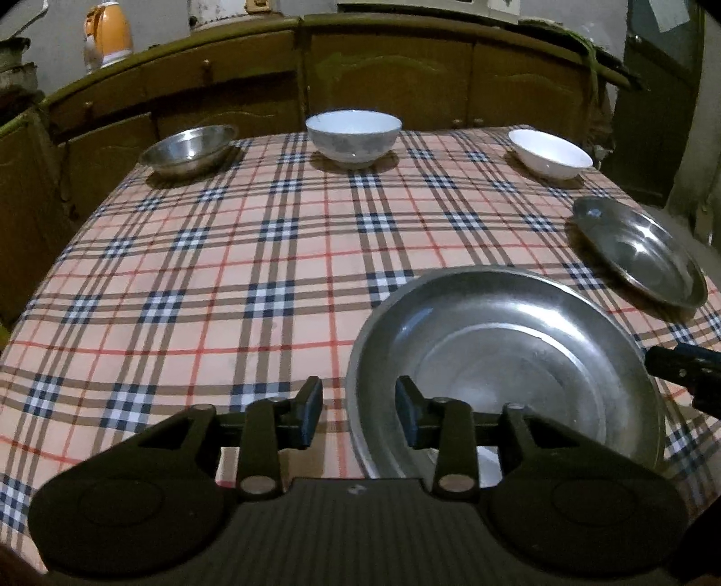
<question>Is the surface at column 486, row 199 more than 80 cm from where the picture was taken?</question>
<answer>No</answer>
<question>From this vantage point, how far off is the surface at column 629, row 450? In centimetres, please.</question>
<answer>13.9</answer>
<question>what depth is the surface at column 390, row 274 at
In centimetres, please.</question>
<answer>28.4</answer>
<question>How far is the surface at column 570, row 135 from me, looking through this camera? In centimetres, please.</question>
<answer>70.7</answer>
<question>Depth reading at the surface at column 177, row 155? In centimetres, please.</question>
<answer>45.6</answer>
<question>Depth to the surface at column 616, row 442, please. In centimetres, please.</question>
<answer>15.3</answer>
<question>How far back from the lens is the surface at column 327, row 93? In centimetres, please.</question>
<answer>64.4</answer>
